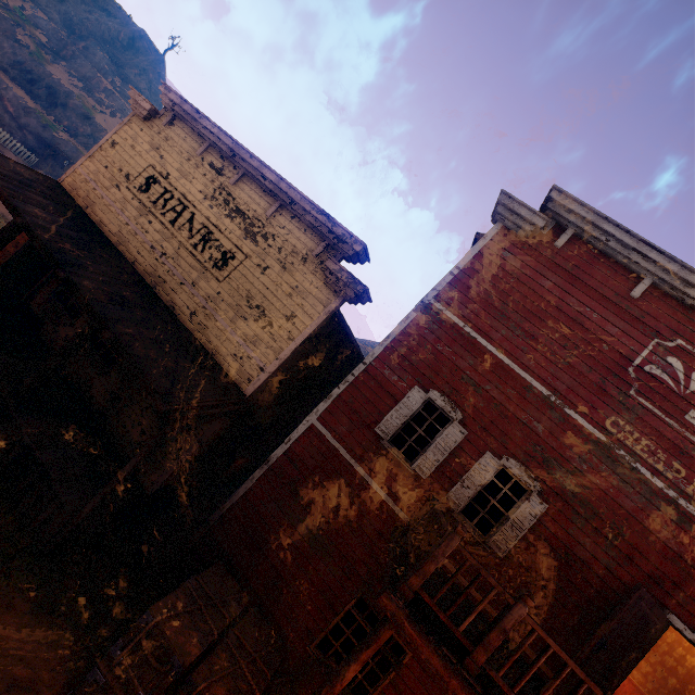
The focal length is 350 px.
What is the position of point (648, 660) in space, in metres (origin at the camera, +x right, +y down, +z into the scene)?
(7.71, 8.02, 8.89)

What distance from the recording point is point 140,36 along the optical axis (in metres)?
50.6

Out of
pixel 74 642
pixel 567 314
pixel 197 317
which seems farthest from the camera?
pixel 197 317

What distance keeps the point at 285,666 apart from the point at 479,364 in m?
7.43

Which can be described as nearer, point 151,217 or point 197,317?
point 197,317

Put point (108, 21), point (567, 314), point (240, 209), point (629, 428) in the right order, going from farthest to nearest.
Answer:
point (108, 21)
point (240, 209)
point (567, 314)
point (629, 428)

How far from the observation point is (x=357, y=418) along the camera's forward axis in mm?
7980

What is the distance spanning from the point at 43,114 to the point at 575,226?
147ft

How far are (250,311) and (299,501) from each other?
4.77 metres

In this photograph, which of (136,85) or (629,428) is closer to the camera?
(629,428)

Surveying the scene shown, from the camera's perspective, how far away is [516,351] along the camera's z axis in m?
7.75

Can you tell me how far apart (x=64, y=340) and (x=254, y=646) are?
911cm

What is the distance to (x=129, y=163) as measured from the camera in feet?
36.1

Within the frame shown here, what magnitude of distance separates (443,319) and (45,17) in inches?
2314

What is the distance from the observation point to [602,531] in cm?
667

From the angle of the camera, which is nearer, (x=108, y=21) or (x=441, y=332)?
(x=441, y=332)

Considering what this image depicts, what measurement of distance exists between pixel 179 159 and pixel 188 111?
58.7 inches

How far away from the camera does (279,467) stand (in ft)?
26.3

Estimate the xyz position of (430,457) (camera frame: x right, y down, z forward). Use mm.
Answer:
(1782, 2364, 7453)

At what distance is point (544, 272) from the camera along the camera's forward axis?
26.5 feet

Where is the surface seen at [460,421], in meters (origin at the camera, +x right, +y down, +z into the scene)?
(2.48, 1.63, 7.59)

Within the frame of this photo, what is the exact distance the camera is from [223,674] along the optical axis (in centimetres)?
519

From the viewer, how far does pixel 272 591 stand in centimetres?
740
